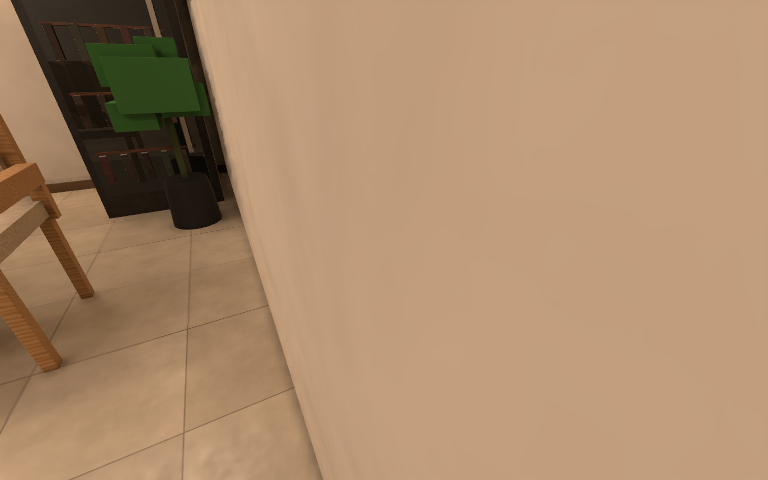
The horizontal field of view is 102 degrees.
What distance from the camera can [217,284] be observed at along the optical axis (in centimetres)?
163.8

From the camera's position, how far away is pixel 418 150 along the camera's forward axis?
10.6 cm

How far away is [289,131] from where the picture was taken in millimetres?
274

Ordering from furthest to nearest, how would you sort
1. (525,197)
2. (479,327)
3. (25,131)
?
(25,131) > (479,327) > (525,197)

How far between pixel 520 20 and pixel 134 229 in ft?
9.175

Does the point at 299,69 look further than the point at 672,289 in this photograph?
Yes

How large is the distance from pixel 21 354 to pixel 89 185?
242.0cm

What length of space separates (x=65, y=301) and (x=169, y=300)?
499 mm

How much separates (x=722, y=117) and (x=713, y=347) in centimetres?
3.4

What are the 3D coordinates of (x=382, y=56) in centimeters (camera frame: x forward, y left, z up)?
(11.3, 0.1, 6.6)

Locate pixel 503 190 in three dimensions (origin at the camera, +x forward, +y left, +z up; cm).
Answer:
(7.7, -2.9, 1.2)

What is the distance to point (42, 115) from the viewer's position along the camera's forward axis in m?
2.663

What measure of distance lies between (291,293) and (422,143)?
484 millimetres

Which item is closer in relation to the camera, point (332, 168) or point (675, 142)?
point (675, 142)

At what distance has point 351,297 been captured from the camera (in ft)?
0.710

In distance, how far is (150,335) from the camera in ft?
4.333

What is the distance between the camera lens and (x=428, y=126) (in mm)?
98

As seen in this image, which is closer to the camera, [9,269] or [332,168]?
[332,168]

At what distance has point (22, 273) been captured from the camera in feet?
5.672

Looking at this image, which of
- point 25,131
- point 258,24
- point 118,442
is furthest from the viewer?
point 25,131

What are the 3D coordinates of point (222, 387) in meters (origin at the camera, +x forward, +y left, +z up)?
(1.102, 0.568, -0.519)

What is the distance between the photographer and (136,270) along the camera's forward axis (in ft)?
5.756

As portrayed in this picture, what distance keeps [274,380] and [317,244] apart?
3.428 feet
